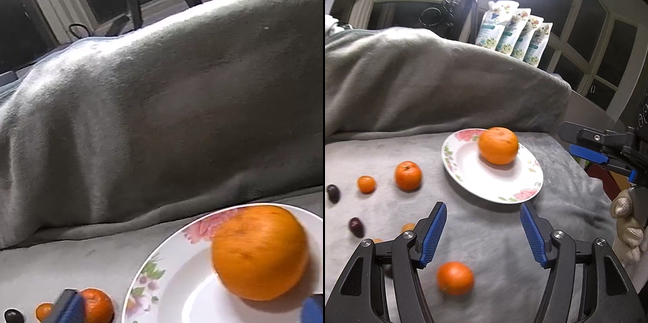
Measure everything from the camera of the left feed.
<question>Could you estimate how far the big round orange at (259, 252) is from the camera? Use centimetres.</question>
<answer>roughly 21.4 centimetres</answer>
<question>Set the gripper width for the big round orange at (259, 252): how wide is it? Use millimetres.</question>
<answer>roughly 72 millimetres</answer>
